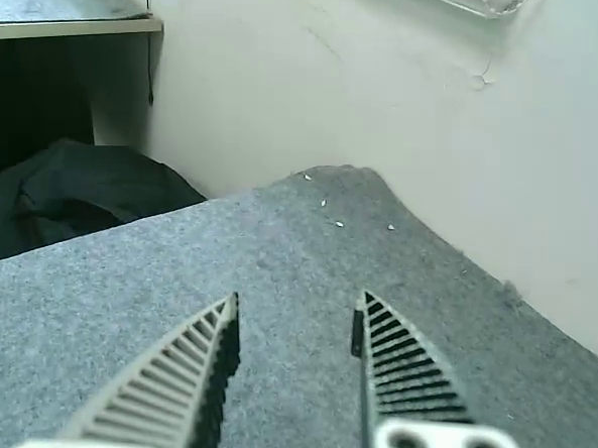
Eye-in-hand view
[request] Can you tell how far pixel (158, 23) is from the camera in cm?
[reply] Its depth is about 99.6 cm.
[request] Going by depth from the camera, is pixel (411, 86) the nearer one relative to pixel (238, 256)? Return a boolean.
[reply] false
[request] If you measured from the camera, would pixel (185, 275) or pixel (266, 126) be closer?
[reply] Pixel (185, 275) is closer to the camera.
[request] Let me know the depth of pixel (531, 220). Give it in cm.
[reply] About 49.0 cm.
